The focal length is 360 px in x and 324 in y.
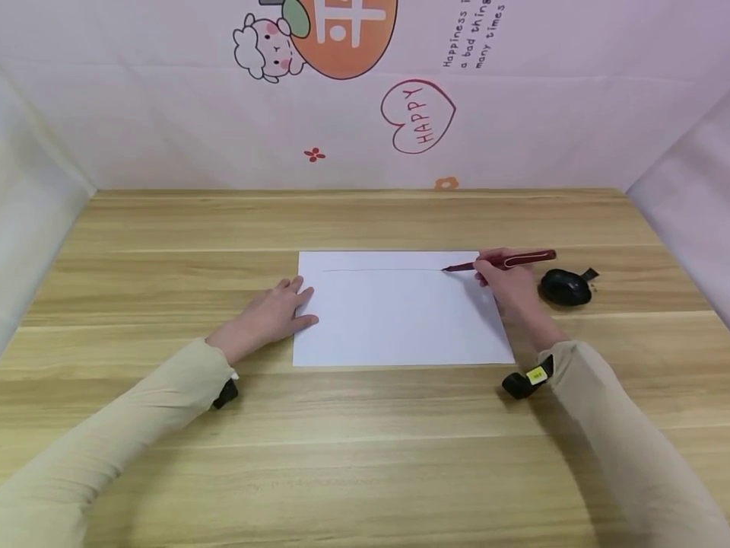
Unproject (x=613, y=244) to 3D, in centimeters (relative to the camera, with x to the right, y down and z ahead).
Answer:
(42.8, -5.7, 64.9)

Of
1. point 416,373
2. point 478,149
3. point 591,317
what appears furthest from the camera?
point 478,149

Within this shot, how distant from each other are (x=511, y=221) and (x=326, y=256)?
0.341 metres

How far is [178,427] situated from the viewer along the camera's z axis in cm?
33.6

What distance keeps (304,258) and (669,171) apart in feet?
2.225

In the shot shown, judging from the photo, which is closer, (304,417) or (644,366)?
(304,417)

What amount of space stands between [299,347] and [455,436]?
226 mm

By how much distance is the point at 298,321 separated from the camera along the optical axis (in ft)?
1.556

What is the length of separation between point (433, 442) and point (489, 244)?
360 mm

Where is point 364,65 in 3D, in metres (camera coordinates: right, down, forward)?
(-0.002, -0.298, 0.464)

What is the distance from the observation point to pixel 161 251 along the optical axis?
0.554 metres

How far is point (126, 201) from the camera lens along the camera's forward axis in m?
0.613

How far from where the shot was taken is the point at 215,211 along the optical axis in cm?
61.5

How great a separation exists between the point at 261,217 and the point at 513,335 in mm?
442

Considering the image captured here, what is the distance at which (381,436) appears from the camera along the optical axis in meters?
0.421

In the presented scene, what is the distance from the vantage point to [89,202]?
1.997ft

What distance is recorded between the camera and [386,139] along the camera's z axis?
578mm

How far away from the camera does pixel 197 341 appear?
37.2 cm

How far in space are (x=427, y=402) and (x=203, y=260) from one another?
0.397 metres

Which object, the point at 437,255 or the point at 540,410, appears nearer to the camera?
the point at 540,410

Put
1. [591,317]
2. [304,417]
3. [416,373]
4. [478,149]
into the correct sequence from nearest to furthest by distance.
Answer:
[304,417] → [416,373] → [591,317] → [478,149]

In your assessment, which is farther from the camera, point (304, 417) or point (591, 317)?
point (591, 317)

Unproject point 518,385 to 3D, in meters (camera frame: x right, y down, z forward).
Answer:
(0.177, 0.144, 0.431)
